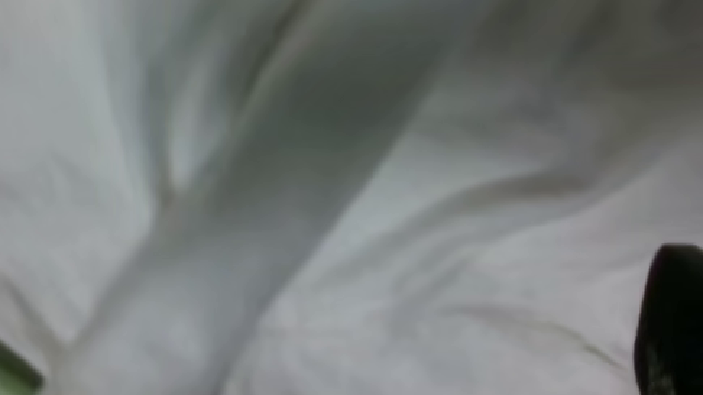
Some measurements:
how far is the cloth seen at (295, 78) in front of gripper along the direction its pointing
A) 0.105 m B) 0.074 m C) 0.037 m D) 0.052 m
A) 0.105 m
